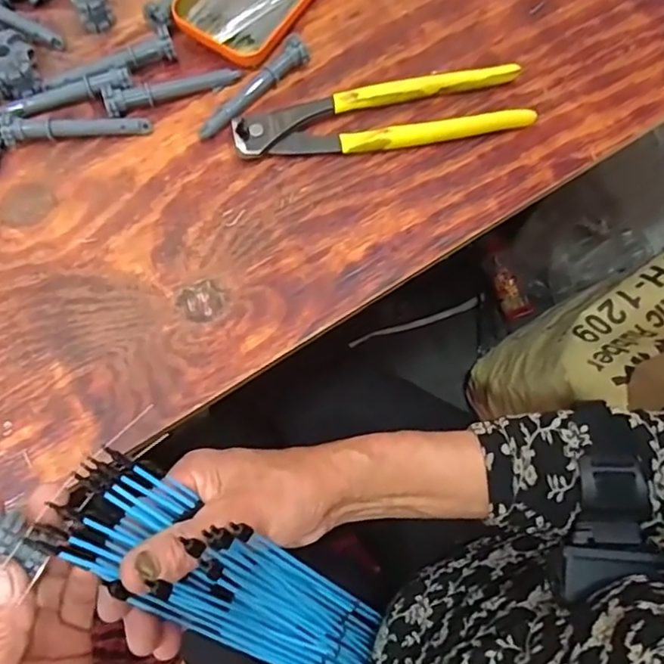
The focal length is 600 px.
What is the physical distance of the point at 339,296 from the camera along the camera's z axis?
39.2cm

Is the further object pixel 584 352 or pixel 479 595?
pixel 584 352

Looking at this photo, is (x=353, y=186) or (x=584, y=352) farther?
(x=584, y=352)

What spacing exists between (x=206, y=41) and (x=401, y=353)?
2.735ft

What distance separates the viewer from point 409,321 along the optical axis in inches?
46.76

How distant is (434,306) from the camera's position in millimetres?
1193

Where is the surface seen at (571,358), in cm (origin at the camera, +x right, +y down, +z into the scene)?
(31.3, 3.5, 78.7)

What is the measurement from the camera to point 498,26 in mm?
449

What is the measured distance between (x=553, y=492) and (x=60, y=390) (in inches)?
11.74

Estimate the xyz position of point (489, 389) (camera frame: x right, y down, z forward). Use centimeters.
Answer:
(27.4, 9.9, 104.8)

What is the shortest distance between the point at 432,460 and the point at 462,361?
89.1 cm

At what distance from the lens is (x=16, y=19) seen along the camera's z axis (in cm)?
43.7

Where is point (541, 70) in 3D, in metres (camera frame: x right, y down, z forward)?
(0.154, -0.192, 0.443)

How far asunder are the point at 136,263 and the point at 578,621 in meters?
0.327

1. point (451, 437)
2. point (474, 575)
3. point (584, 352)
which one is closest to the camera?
point (451, 437)

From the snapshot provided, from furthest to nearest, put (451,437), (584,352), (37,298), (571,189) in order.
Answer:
1. (571,189)
2. (584,352)
3. (37,298)
4. (451,437)

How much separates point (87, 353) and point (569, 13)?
425mm

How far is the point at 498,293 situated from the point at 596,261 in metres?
0.188

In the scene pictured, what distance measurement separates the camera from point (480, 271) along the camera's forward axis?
3.878ft

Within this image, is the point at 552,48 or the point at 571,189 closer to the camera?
the point at 552,48

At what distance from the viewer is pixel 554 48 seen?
447mm

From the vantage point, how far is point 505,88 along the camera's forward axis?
439 mm

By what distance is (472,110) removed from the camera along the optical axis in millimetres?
428
